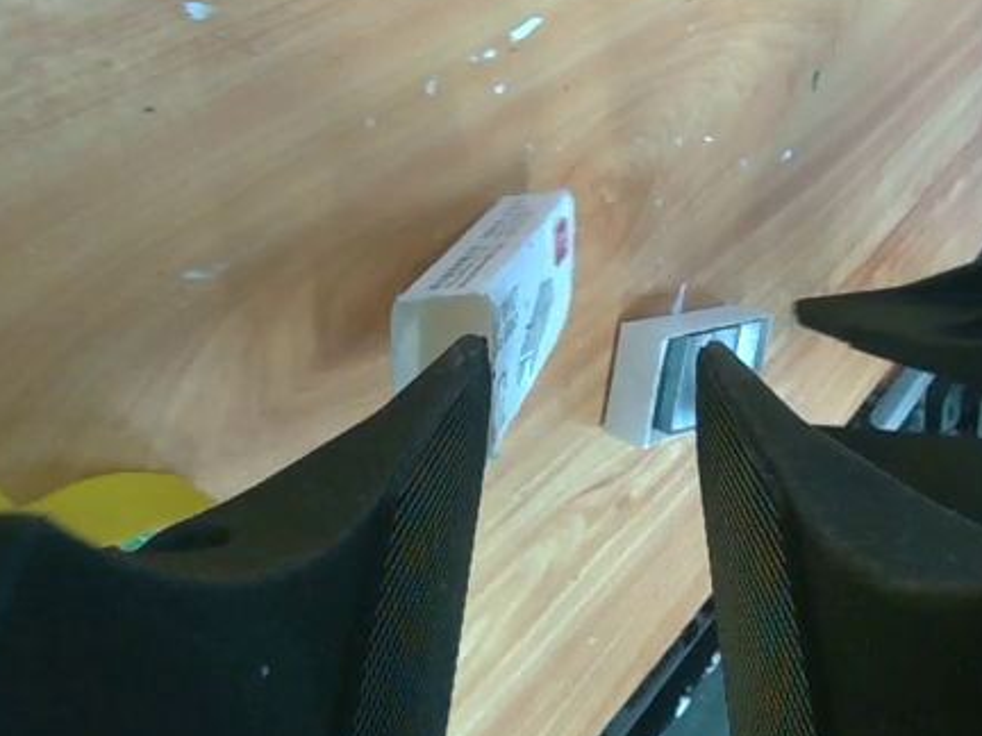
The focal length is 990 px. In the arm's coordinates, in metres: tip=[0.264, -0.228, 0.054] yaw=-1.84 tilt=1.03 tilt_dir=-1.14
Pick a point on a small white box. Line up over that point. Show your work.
Small white box: pixel (498, 287)
Going straight down, the gripper lands at: (373, 279)
Offset right in the image ≈ -0.001 m
Offset up in the image ≈ 0.007 m
Image right, in the arm's axes = (cos(yaw), sin(yaw)) = (cos(-1.84), sin(-1.84)) = (-0.266, -0.964)
Image up, in the arm's axes = (-sin(yaw), cos(yaw)) = (0.964, -0.266)
Move = offset right · image right + offset up · image up = -0.001 · (-0.266, -0.964) + 0.007 · (0.964, -0.266) = (0.007, -0.001) m
Target = tip + move = (0.264, -0.228) + (0.007, -0.001) = (0.271, -0.229) m
Length of the move = √(0.007² + (-0.001)²) = 0.007 m
Lined up before the move (within 0.02 m)? 0.007 < 0.02, so yes
